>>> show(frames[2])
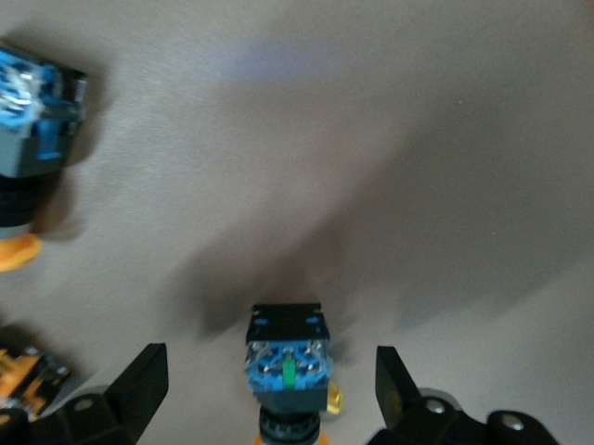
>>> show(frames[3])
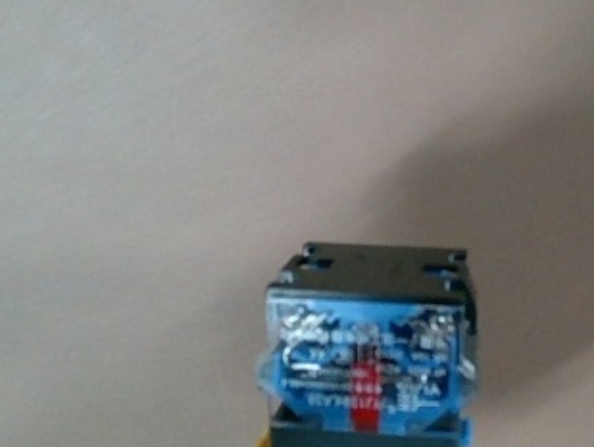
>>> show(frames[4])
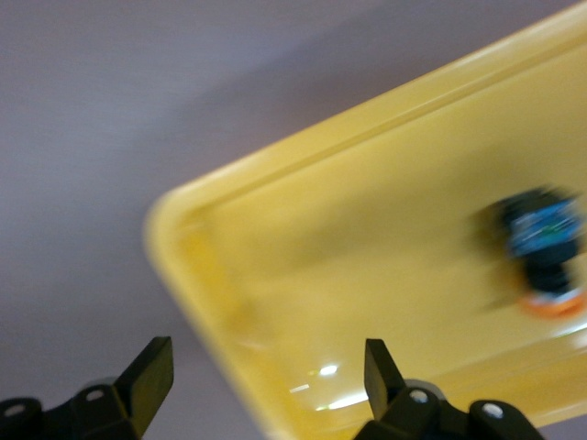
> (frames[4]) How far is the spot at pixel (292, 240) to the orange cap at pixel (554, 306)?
6.9 inches.
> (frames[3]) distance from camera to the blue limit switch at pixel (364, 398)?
4.9 inches.
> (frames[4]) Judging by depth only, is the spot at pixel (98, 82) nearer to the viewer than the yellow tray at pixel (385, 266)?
Yes.
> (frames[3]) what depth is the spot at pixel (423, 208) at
7.4 inches.
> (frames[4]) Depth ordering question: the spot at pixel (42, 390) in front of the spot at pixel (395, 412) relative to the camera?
No.
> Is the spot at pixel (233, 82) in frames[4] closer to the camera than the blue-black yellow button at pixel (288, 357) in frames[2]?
No.
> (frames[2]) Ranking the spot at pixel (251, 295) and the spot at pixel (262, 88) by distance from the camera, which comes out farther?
The spot at pixel (251, 295).
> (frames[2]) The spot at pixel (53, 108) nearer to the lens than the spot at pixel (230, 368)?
Yes.
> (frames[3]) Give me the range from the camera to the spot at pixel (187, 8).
7.1 inches.
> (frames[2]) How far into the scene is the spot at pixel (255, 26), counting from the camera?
5.3 inches.
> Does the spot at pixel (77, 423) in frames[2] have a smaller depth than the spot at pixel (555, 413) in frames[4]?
Yes.
